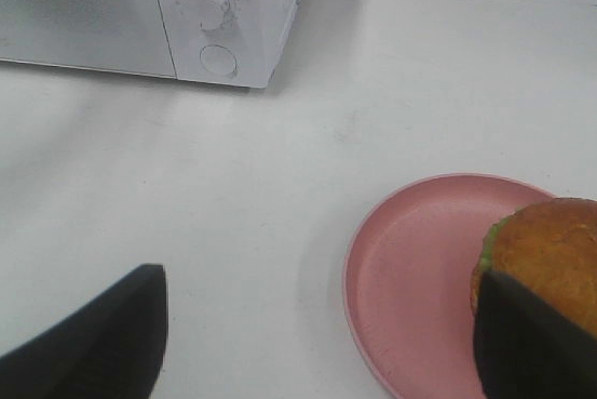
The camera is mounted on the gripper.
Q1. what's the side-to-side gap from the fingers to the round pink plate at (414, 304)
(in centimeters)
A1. 6.5 centimeters to the right.

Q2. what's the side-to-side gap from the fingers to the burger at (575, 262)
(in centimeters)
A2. 14.1 centimeters to the right.

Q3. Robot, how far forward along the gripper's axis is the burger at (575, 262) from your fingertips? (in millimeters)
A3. 158 millimeters from the fingertips.

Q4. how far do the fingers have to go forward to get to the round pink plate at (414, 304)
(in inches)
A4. 8.5 inches more.

